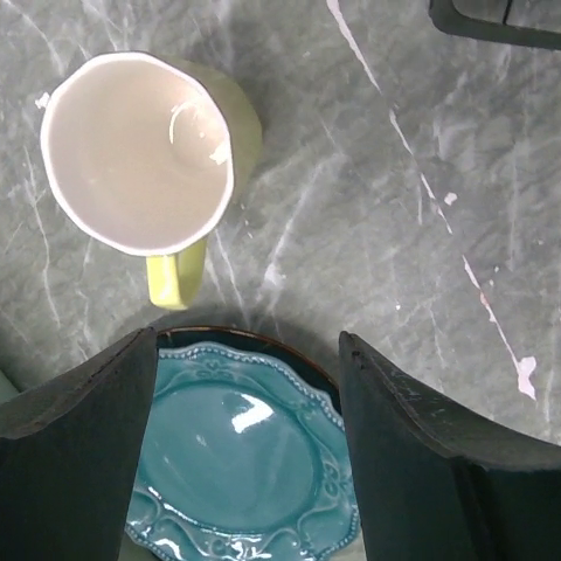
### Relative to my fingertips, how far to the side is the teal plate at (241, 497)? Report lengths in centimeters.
Left by 1.3cm

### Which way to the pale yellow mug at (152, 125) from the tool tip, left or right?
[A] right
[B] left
B

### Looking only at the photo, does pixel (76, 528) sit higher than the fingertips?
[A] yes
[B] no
B

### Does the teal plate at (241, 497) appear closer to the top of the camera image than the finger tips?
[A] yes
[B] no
B

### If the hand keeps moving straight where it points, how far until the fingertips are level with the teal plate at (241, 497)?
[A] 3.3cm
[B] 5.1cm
A

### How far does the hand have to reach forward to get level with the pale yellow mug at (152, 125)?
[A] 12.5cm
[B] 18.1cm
B

